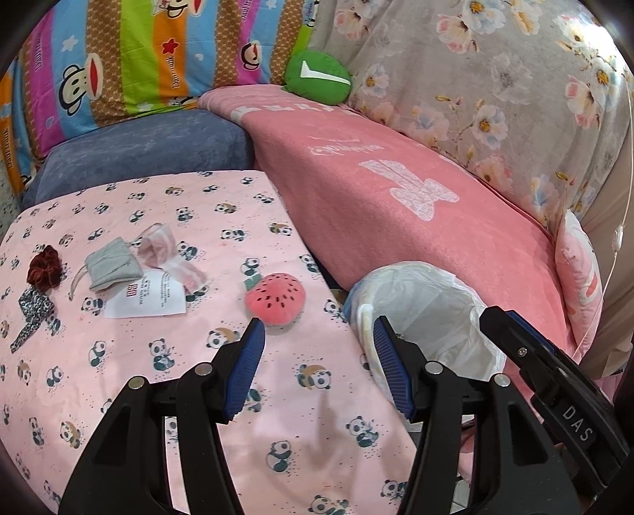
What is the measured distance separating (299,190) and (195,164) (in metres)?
0.335

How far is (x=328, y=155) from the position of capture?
1.750ft

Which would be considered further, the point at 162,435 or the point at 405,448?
the point at 405,448

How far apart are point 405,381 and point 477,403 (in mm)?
30

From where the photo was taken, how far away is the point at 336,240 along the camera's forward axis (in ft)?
1.828

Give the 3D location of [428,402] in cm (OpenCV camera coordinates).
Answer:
(3.6, 4.8, 6.4)

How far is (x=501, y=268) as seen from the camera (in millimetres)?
416

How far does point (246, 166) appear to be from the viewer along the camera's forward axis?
77.4 cm

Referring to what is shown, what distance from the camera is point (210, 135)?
64.1cm

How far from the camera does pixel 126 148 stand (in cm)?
47.8

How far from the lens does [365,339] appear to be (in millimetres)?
265

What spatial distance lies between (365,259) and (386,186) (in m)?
0.163

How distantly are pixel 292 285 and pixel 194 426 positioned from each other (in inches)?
8.58

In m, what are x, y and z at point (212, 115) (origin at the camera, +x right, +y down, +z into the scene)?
(-0.402, -0.542, 0.755)

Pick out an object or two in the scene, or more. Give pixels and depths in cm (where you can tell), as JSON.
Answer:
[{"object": "dark red scrunchie", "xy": [44, 266]}, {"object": "leopard-print tie", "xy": [34, 313]}, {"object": "white paper slip", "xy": [149, 299], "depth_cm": 22.5}, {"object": "grey pouch", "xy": [113, 267], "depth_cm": 22.4}, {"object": "panda-print table cover", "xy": [119, 380]}, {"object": "watermelon plush", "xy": [274, 295], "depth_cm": 24.7}]

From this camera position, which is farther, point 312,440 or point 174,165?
point 174,165

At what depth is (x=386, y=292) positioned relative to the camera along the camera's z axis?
388 mm
